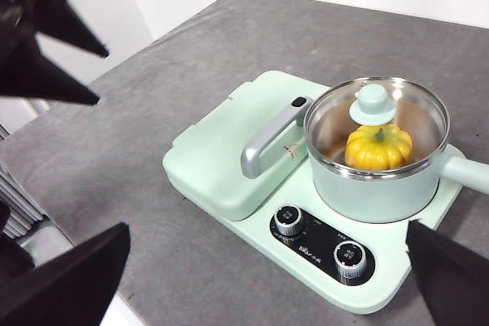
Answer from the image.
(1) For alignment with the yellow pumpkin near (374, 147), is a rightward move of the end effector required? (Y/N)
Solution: Y.
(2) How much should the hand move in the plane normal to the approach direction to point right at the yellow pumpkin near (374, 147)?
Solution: 12.7 cm right, 9.3 cm down.
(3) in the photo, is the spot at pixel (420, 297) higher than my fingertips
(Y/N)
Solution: N.
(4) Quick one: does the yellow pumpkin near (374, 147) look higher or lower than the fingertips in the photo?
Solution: Higher.
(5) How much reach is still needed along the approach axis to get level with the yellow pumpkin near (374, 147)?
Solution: 31.0 cm.
